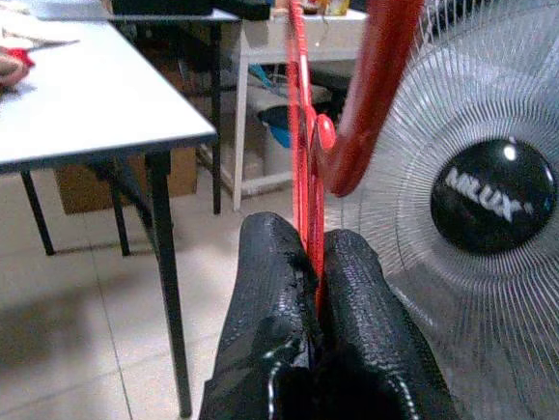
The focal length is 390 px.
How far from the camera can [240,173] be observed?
138.7cm

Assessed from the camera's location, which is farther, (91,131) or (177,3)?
(177,3)

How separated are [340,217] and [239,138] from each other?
1.048 meters

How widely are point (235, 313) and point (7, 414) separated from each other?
3.483 ft

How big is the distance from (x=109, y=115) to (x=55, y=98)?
9.1cm

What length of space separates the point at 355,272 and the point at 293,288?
1.4cm

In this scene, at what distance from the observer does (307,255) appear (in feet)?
0.248

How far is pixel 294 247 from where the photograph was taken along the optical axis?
7.4cm

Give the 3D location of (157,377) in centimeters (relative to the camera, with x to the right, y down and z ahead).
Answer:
(-28.9, 39.8, 93.1)

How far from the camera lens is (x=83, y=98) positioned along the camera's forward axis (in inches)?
20.50

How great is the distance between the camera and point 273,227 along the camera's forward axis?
7.9 centimetres

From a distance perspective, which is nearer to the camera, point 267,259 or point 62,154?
point 267,259

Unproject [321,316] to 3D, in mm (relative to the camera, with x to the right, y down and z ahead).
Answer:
(7, 19, 70)

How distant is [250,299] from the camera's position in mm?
64

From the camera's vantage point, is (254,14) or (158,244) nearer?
(158,244)

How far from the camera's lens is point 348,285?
0.069m

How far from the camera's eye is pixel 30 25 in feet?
2.239
